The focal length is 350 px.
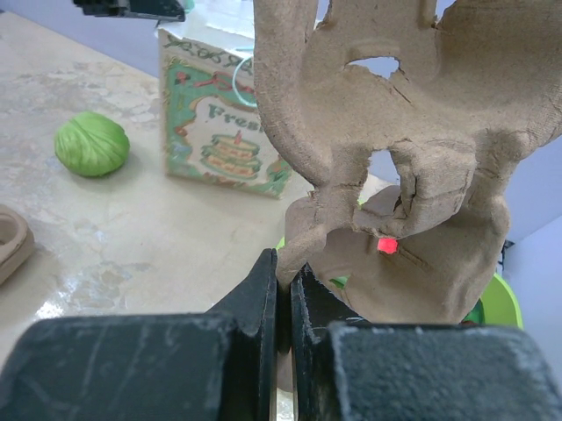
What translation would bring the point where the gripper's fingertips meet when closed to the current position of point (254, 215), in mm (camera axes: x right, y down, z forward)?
(-55, -19, 430)

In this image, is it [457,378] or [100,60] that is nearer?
[457,378]

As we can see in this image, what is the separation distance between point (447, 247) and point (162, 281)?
0.427 m

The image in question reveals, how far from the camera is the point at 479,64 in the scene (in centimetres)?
11.0

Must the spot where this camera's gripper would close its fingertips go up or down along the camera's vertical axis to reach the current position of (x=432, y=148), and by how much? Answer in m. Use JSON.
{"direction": "up", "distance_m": 0.037}

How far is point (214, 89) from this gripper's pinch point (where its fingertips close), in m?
0.331

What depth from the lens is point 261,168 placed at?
21.13 inches

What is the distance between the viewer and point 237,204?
0.583 metres

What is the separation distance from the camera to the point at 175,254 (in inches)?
20.02

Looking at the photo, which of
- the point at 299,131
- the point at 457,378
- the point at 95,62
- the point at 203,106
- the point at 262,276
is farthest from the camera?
the point at 95,62

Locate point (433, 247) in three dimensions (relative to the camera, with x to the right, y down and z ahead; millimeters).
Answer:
(60, 13, 143)

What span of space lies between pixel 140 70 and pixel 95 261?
439 millimetres

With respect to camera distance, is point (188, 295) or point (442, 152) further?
point (188, 295)

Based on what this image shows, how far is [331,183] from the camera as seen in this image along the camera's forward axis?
9.8 centimetres

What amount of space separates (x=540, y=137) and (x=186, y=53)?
1.225 ft

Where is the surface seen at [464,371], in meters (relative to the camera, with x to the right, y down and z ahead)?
(0.016, 0.014, 0.031)

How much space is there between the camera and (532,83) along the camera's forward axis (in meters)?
0.104

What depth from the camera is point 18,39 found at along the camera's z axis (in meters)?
0.679

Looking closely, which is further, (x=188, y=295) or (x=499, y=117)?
(x=188, y=295)

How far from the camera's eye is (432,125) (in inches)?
3.98

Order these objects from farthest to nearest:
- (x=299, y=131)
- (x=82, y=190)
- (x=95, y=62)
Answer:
(x=95, y=62), (x=82, y=190), (x=299, y=131)

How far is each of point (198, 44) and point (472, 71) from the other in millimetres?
337

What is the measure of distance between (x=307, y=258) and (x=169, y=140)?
1.476ft

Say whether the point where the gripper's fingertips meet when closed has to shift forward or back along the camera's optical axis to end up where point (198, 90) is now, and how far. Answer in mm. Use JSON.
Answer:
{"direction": "forward", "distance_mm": 273}

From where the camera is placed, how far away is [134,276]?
0.477 metres

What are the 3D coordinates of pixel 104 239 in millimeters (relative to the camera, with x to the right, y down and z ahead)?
(-265, 35, 495)

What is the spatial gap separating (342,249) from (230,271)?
1.268 feet
